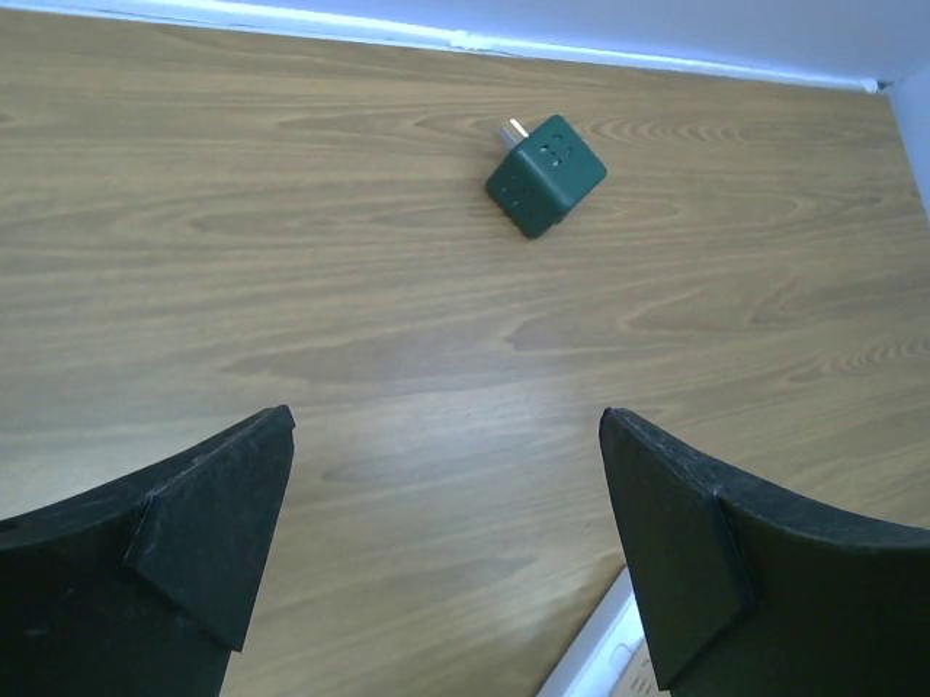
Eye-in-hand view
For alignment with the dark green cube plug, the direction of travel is right.
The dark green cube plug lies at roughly 379 mm from the camera.
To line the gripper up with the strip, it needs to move 90 mm to the right.
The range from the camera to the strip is 351 mm.
